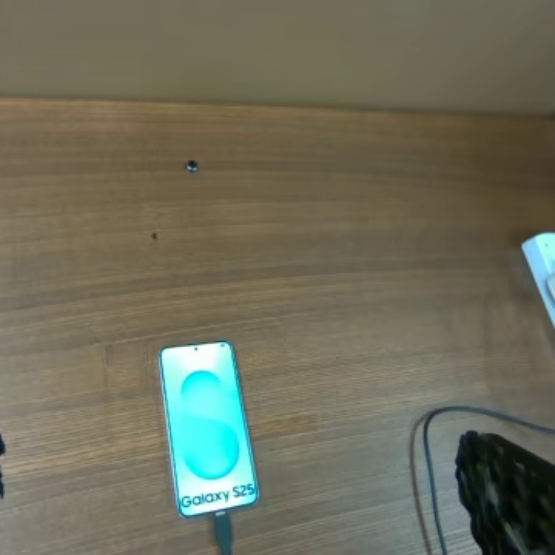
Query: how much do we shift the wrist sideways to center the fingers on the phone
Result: 2.3 cm left
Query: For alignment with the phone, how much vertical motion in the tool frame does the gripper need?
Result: 25.6 cm down
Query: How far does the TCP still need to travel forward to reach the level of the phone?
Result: About 24.9 cm
